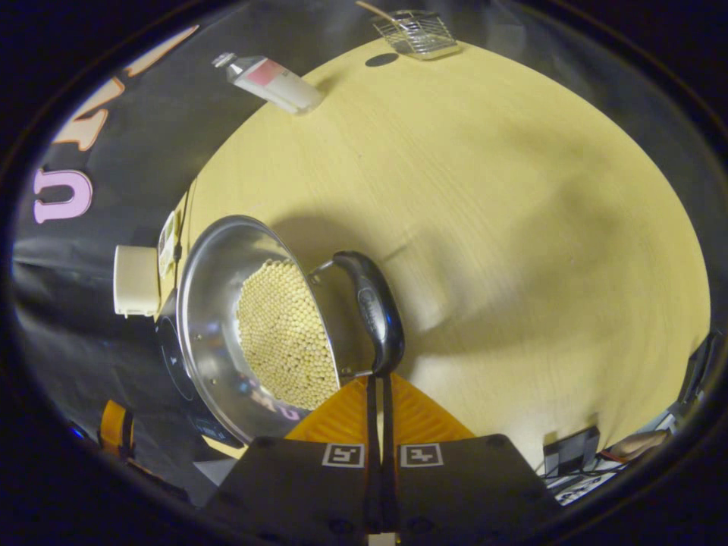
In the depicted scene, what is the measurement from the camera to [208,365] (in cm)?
26.2

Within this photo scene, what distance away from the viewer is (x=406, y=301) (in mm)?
193

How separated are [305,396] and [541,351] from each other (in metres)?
0.23

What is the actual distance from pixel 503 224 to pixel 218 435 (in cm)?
62.8

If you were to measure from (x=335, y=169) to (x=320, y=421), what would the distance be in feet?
0.84

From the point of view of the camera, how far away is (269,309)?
0.26 metres

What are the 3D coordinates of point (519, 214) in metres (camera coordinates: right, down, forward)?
(0.117, -0.051, 0.153)

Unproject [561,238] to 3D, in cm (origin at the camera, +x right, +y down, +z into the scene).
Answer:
(14.6, -3.1, 13.5)

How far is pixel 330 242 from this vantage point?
9.28 inches

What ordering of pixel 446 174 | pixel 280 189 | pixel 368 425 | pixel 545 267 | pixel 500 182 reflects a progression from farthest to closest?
pixel 280 189
pixel 446 174
pixel 500 182
pixel 545 267
pixel 368 425

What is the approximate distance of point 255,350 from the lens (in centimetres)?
27.2

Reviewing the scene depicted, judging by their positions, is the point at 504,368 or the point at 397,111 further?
the point at 397,111

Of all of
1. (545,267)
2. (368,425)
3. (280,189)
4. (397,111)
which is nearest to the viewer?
(368,425)

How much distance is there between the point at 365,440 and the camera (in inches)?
2.84

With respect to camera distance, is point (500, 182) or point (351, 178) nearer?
point (500, 182)

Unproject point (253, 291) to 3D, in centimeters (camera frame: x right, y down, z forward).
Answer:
(-13.4, 2.5, 27.3)

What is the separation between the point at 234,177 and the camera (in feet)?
1.17

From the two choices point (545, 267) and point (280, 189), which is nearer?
point (545, 267)

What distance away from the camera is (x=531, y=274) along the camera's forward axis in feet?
0.48

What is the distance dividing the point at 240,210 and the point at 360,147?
214 mm

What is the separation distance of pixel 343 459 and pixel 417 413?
0.158ft

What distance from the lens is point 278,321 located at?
255 millimetres

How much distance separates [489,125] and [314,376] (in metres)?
0.33
